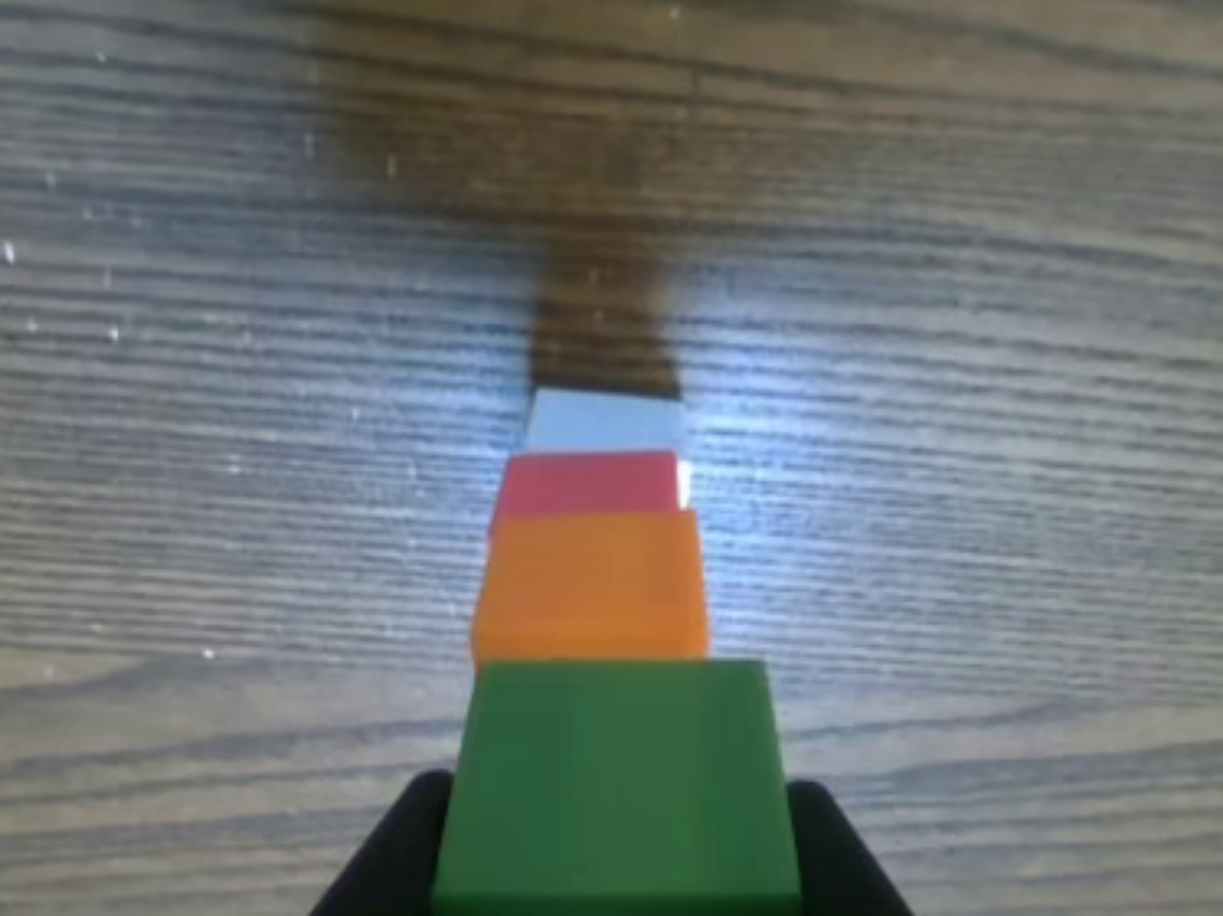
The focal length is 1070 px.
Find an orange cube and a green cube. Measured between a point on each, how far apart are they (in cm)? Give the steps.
Orange cube: at (590, 597), depth ≈ 11.6 cm
Green cube: at (619, 852), depth ≈ 7.8 cm
Gap across the image ≈ 1.6 cm
Depth gap = 11.6 − 7.8 = 3.8 cm
Distance = √(gap across the image² + depth gap²) = √(1.6² + 3.8²) = 4.1 cm
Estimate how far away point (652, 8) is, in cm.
15.9
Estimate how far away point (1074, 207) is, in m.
0.172
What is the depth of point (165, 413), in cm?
18.6
